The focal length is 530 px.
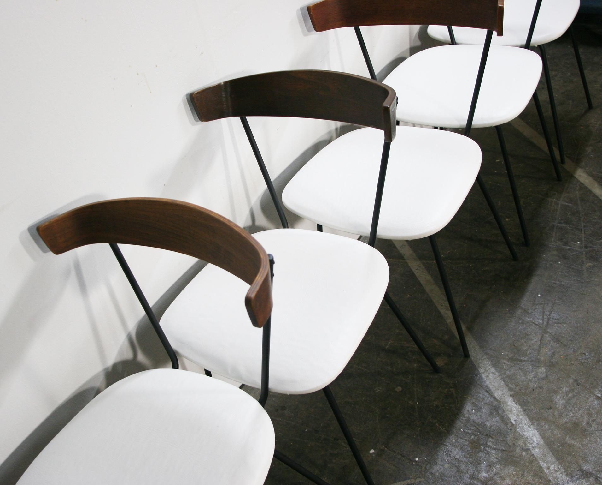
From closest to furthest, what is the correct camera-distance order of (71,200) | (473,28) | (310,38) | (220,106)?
(71,200) < (220,106) < (310,38) < (473,28)

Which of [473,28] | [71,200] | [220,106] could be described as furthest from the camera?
[473,28]

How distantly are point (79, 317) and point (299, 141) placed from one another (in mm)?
805

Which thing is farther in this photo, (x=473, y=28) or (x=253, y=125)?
(x=473, y=28)

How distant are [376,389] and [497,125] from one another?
2.78ft

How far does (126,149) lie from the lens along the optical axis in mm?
1039

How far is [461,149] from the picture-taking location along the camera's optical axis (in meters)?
1.42

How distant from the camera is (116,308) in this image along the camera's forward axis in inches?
44.6

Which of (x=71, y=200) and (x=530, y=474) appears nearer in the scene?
(x=71, y=200)

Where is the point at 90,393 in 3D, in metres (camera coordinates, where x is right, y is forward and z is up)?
(-0.44, 1.13, -0.32)

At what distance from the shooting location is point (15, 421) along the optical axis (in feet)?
3.25

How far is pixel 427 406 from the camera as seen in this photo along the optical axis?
1442 millimetres

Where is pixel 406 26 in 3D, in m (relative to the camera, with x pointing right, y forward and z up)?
(0.40, 2.00, 0.81)

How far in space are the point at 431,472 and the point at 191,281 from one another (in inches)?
29.2

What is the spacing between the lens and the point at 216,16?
1148 mm

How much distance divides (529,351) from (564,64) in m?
1.83

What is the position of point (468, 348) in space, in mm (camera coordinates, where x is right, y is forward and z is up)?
(487, 1555, -309)

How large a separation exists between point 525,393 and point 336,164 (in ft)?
2.60

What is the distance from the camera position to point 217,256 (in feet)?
2.92

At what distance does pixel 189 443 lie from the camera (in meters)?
0.90

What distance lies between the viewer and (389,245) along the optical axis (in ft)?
6.43

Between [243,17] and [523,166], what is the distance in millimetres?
1407

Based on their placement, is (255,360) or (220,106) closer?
(255,360)
